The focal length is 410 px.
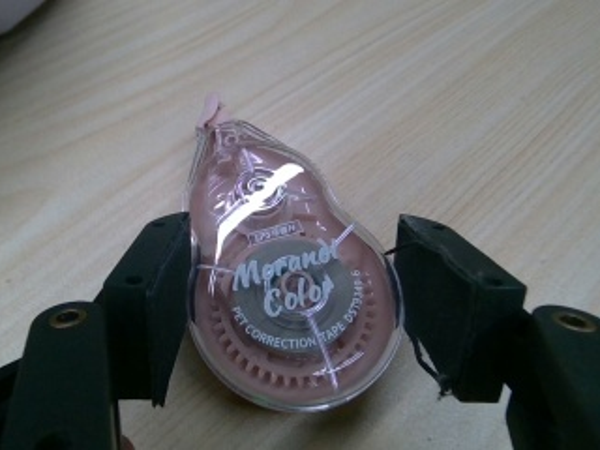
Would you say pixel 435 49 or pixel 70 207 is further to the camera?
pixel 435 49

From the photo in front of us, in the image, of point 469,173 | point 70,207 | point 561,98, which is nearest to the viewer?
point 70,207

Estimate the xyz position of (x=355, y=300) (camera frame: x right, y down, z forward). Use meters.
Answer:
(0.012, 0.016, 0.089)

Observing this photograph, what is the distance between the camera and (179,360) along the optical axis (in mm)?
91

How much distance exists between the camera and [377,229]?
12.9 cm

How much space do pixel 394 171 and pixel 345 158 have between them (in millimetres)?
17

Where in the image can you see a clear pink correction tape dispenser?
(276, 310)

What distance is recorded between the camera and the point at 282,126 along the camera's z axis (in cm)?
14.6

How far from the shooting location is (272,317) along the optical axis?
8.4cm

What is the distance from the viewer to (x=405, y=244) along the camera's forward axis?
0.315 ft

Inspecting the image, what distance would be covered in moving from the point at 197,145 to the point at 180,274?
0.215 feet

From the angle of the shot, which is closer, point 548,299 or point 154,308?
point 154,308

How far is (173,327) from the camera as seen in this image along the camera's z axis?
0.077m

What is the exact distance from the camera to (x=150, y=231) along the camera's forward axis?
3.32 inches

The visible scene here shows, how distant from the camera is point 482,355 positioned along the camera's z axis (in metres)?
0.075

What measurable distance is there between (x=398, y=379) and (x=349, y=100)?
10.0 centimetres

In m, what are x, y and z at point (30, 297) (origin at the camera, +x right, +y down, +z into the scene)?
(-0.074, 0.020, 0.105)

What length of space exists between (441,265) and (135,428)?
7.9cm
